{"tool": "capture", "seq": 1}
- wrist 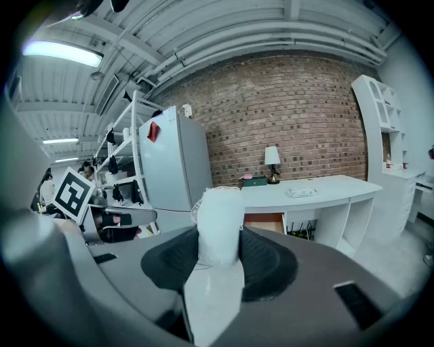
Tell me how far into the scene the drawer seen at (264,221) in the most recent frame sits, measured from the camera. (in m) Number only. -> 0.766
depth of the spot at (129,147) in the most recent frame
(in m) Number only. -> 1.077
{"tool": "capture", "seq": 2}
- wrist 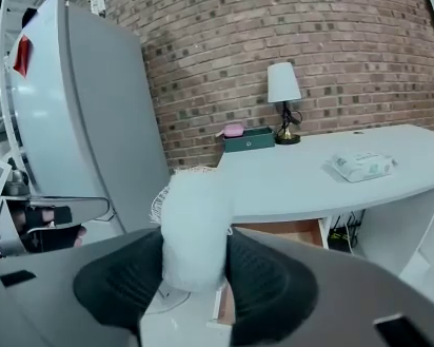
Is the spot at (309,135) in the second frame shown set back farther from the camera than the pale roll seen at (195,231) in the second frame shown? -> yes
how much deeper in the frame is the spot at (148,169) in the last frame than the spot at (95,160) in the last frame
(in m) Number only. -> 0.346
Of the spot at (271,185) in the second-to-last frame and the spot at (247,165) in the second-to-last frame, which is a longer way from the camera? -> spot at (247,165) in the second-to-last frame
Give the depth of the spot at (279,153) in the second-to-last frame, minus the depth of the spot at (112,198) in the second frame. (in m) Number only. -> 0.555
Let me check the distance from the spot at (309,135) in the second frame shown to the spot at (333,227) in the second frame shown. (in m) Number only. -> 0.685
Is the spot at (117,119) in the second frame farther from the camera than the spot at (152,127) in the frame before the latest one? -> no
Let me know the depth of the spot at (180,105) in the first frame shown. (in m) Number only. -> 1.444
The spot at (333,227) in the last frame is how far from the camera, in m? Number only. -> 1.029
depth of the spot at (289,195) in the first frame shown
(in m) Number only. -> 0.673
